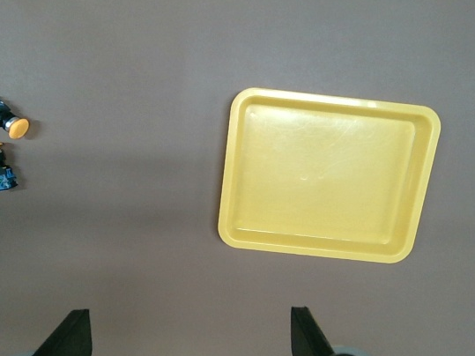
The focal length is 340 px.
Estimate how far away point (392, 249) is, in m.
0.59
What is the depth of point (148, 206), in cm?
59.7
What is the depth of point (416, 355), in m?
0.65
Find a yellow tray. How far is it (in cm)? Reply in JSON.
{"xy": [326, 175], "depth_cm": 57.9}
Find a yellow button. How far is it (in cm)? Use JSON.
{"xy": [18, 129], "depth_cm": 54.9}
